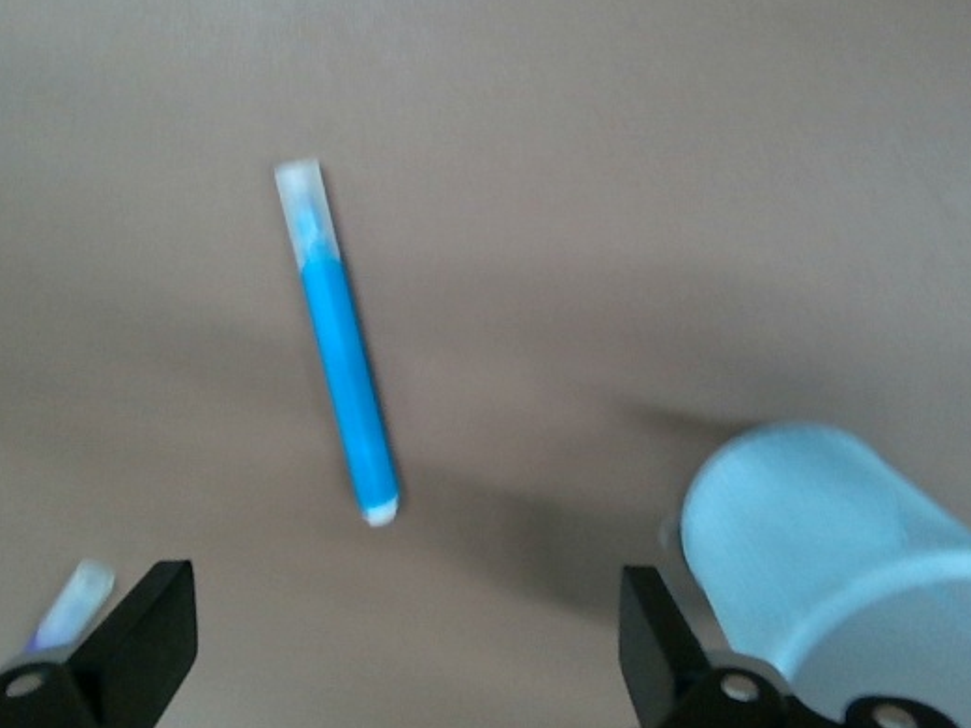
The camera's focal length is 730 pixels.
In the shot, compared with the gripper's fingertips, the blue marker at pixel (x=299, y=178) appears higher.
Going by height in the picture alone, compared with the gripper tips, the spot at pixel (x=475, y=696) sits lower.
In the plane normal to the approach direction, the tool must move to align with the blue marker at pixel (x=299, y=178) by 4.5 cm to the left and 9.8 cm up.
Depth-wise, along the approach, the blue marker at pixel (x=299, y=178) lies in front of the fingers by 10.0 cm.
